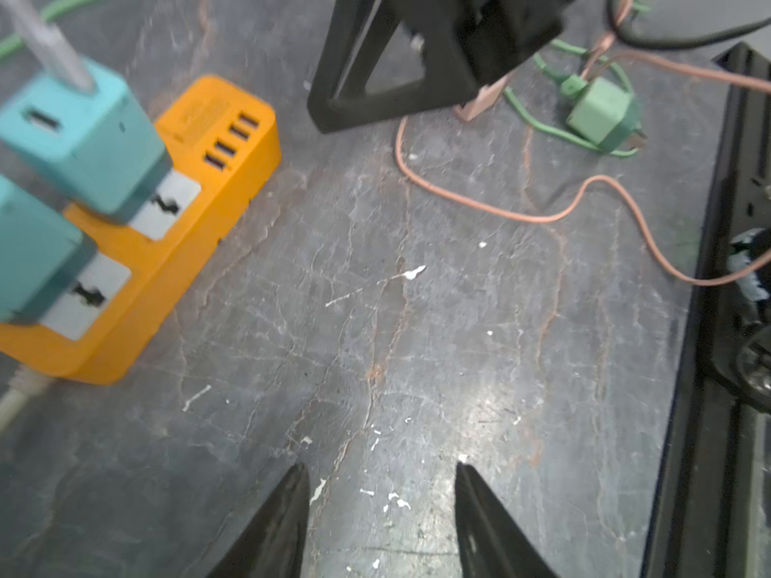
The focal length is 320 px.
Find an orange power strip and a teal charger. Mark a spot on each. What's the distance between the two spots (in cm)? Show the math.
Orange power strip: at (217, 115), depth ≈ 17.7 cm
Teal charger: at (85, 137), depth ≈ 11.7 cm
Difference across the image ≈ 4.2 cm
Depth difference = 17.7 − 11.7 = 6.0 cm
Distance = √(difference across the image² + depth difference²) = √(4.2² + 6.0²) = 7.3 cm
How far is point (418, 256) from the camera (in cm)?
20.8
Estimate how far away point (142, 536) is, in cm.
13.9
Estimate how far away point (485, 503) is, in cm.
7.4
